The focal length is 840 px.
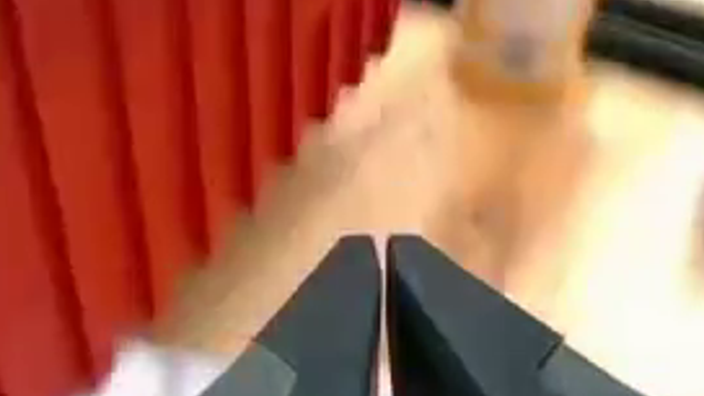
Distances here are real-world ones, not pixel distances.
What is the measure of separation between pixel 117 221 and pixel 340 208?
234 mm

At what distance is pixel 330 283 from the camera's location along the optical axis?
89mm

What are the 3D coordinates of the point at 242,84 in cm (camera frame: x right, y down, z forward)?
(-3.2, -3.3, 23.8)

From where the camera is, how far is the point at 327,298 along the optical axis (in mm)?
85

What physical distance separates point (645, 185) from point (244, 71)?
0.310m

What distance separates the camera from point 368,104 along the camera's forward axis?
0.509 m

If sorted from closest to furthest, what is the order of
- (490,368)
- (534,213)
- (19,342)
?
(490,368)
(19,342)
(534,213)

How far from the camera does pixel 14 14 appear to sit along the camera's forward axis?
146 mm

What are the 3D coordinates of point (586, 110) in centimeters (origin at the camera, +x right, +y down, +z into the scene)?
(14.4, -5.5, 52.4)

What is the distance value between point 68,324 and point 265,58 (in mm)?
94

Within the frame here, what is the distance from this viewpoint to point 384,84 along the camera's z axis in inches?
20.73

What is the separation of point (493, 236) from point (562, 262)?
36 millimetres

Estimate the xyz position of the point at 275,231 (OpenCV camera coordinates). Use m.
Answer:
(-0.039, 0.016, 0.420)

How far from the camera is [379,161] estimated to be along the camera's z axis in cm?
47.0

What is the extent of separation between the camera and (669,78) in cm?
55.2

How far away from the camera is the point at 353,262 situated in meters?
0.096

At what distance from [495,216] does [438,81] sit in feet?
0.399

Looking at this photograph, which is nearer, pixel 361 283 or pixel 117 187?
pixel 361 283

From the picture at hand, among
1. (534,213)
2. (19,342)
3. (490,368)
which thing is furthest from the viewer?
(534,213)

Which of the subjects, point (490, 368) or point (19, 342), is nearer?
point (490, 368)

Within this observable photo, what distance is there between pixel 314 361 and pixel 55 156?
4.70 inches

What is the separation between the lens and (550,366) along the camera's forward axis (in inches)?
2.84
